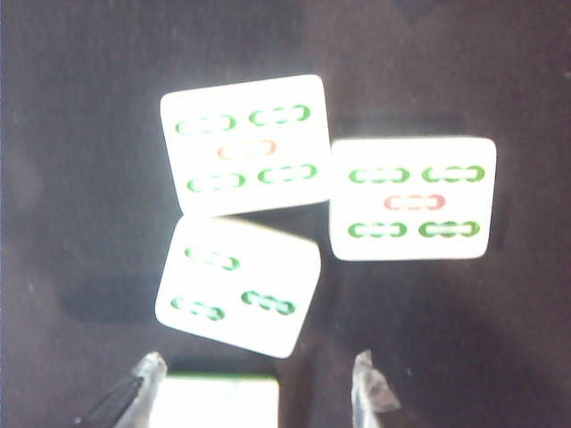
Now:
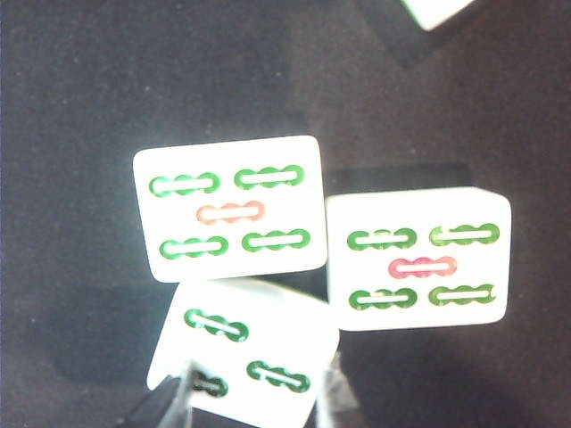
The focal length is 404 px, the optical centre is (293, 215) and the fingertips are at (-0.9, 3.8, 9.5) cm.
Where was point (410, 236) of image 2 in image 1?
[405, 174]
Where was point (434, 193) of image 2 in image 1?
[430, 138]
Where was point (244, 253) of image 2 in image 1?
[259, 186]
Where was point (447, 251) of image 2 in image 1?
[436, 189]
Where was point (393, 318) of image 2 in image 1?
[386, 248]
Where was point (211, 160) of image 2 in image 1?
[229, 100]
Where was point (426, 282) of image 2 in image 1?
[416, 216]
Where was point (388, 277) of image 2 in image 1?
[383, 211]
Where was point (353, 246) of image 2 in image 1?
[354, 182]
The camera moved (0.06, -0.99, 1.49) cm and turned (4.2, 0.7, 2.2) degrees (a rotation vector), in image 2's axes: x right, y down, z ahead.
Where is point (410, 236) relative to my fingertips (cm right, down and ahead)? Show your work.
In image 1: (405, 174)
Lens distortion: small
With the camera's turn undone = (405, 174) rotated by (-4.2, -0.7, -2.2) degrees = (398, 200)
Shift in y = 200 − 236 = -36 px
Pixels from centre = 200 − 215 = -15 px
Depth = (focal length × move down − pixels from centre × move ahead) ÷ shift = (404 × (-0.99) − (-15) × 1.49) ÷ (-36) = (-399.96 − (-22.35)) ÷ (-36) = -377.61 ÷ (-36) = 10.5 cm
Right of the camera = (x − centre x) × depth ÷ focal length = (410 − 293) × 10.5 ÷ 404 = 3.0 cm
Down from the camera = (y − centre y) × depth ÷ focal length = (236 − 215) × 10.5 ÷ 404 = 0.5 cm
From the fingertips = (right, down, depth) − fingertips = (3.0, 0.5, 10.5) − (-0.9, 3.8, 9.5) = (3.9, -3.3, 1.0) cm
Is that point where the fingertips would close? no
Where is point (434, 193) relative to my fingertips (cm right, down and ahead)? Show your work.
In image 1: (430, 138)
Lens distortion: small
With the camera's turn undone = (430, 138) rotated by (-4.2, -0.7, -2.2) degrees = (421, 164)
Shift in y = 164 − 193 = -29 px
Pixels from centre = 164 − 215 = -51 px
Depth = (focal length × move down − pixels from centre × move ahead) ÷ shift = (404 × (-0.99) − (-51) × 1.49) ÷ (-29) = (-399.96 − (-75.99)) ÷ (-29) = -323.97 ÷ (-29) = 11.2 cm
Right of the camera = (x − centre x) × depth ÷ focal length = (434 − 293) × 11.2 ÷ 404 = 3.9 cm
Down from the camera = (y − centre y) × depth ÷ focal length = (193 − 215) × 11.2 ÷ 404 = -0.6 cm
From the fingertips = (right, down, depth) − fingertips = (3.9, -0.6, 11.2) − (-0.9, 3.8, 9.5) = (4.8, -4.4, 1.7) cm
Is that point where the fingertips would close? no
